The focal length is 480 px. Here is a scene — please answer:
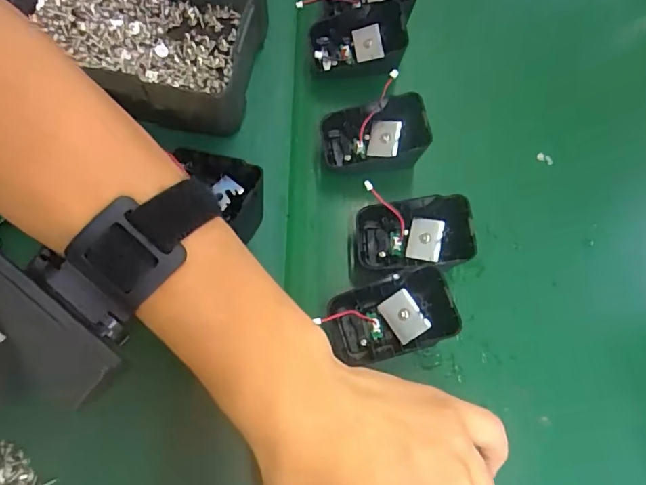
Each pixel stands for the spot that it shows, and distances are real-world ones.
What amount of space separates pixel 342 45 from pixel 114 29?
0.16m

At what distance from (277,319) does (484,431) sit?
0.365 feet

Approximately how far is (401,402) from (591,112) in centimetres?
92.8

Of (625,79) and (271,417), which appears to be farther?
(625,79)

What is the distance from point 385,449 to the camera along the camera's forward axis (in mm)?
191

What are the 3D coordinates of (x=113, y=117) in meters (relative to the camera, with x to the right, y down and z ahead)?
(-0.085, -0.051, 0.194)

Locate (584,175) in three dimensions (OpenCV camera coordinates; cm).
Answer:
(55.1, -14.0, 100.9)

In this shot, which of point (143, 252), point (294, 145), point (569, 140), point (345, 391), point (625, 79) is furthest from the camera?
point (569, 140)

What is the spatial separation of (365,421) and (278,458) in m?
0.04

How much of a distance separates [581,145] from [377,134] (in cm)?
83.0

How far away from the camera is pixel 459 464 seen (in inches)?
7.57

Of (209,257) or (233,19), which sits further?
(233,19)

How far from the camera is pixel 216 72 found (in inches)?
13.47

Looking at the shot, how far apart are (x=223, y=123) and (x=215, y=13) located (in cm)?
10.8

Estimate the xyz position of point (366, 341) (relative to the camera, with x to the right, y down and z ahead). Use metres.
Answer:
(0.026, 0.059, 0.283)

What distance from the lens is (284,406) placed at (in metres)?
0.19

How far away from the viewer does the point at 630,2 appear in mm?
773

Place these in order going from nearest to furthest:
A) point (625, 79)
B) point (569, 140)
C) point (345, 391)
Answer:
point (345, 391), point (625, 79), point (569, 140)

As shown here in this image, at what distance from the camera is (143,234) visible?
0.18 metres

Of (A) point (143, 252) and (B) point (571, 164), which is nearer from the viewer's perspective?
(A) point (143, 252)

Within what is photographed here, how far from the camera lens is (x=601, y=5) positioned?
783mm

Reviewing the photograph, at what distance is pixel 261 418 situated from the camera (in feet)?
0.63

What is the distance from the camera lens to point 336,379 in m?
0.21
